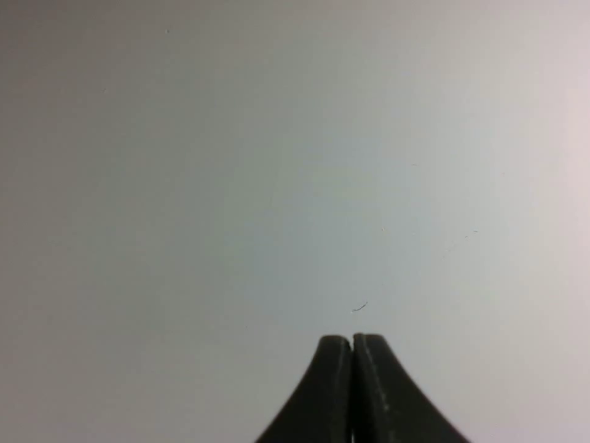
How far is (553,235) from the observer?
389 mm

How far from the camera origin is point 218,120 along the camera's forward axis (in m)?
0.390

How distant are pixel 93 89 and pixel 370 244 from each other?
0.214 metres

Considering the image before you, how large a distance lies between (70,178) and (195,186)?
0.261ft

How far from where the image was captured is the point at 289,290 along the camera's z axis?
1.216ft

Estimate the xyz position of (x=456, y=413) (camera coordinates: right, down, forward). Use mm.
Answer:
(107, 127, 361)

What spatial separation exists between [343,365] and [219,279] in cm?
27.7

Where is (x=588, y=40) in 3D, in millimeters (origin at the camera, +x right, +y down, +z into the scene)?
(225, -139, 418)

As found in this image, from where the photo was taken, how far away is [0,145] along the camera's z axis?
380 millimetres

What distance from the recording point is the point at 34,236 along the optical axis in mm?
369

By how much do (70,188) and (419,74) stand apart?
0.833 feet

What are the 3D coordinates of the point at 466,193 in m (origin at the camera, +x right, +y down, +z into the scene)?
(0.123, -0.020, 0.391)

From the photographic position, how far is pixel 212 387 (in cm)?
35.6

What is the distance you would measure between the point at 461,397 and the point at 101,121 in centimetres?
30.3

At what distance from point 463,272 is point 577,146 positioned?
13.1cm

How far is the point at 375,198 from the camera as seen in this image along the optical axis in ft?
1.269

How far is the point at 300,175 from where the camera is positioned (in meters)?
0.386

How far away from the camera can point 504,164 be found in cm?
39.7
